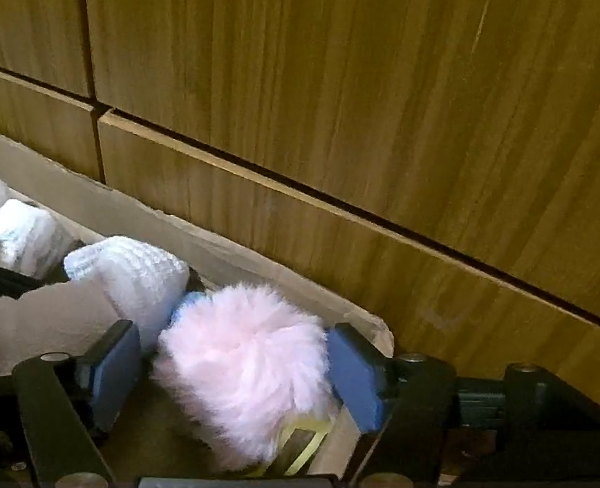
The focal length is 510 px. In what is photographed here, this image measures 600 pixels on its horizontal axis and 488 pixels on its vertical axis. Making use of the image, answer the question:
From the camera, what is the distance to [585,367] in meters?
0.201

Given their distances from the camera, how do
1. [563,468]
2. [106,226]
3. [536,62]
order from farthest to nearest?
[106,226] → [536,62] → [563,468]

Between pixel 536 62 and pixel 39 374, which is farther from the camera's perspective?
pixel 536 62

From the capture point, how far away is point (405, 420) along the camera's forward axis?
0.272 ft

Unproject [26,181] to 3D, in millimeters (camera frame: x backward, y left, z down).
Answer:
(-258, 149, -34)

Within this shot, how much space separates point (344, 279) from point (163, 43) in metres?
0.126

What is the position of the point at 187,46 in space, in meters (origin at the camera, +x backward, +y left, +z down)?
(-0.187, 0.042, -0.075)

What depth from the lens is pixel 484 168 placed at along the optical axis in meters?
0.167

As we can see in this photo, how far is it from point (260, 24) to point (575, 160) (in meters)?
0.114

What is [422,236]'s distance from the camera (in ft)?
0.668

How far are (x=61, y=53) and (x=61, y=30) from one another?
0.040ft

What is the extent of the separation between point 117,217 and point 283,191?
9.1 centimetres

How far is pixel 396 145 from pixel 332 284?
0.267 feet

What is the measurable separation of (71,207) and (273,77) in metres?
0.140

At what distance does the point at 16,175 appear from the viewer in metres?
0.258

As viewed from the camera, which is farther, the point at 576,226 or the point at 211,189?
the point at 211,189

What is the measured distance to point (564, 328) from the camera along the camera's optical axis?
0.194 meters

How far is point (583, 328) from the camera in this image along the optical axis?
189 millimetres

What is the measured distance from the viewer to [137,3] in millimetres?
182

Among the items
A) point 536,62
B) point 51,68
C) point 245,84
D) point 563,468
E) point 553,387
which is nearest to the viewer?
point 563,468

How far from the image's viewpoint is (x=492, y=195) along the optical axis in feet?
0.564

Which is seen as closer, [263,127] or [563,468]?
[563,468]

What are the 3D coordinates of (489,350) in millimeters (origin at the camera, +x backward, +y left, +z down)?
(-222, -86, 48)
